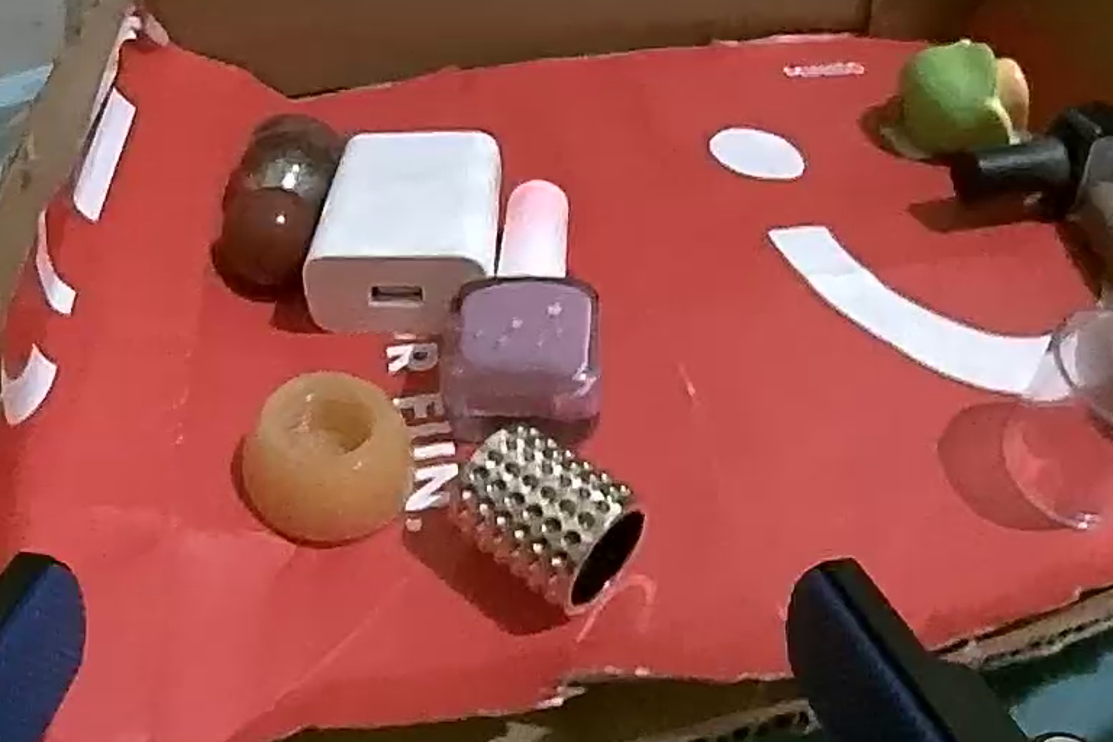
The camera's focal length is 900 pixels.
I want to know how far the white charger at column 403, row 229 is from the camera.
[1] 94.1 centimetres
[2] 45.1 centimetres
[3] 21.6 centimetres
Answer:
3
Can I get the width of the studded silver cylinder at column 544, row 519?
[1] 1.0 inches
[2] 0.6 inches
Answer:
1
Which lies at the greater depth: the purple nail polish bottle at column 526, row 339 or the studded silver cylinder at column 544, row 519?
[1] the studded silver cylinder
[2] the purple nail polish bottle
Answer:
2
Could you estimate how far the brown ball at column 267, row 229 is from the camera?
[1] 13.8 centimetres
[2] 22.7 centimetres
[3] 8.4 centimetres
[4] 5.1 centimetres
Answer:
2
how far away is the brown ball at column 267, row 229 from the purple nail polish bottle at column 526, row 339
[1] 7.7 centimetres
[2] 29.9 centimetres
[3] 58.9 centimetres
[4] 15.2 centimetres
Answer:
1
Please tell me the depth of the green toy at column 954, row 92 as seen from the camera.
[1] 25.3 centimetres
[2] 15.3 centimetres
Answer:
1
